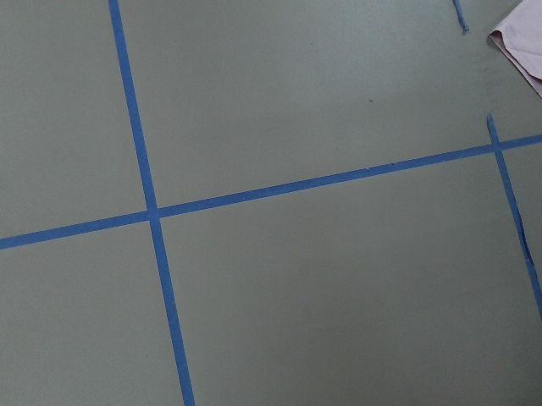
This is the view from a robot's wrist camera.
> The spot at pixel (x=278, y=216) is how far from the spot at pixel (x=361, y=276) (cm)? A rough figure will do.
About 11 centimetres, straight-line.
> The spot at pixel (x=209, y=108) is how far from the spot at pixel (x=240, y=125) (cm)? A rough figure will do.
About 4 centimetres, straight-line.
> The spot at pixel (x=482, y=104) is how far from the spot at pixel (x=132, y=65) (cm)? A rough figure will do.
About 41 centimetres, straight-line.
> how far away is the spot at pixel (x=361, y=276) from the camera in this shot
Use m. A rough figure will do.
Approximately 0.42 metres.
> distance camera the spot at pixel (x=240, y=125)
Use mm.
Estimated at 423 millimetres.
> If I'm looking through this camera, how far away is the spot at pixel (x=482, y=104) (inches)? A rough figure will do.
19 inches from the camera.
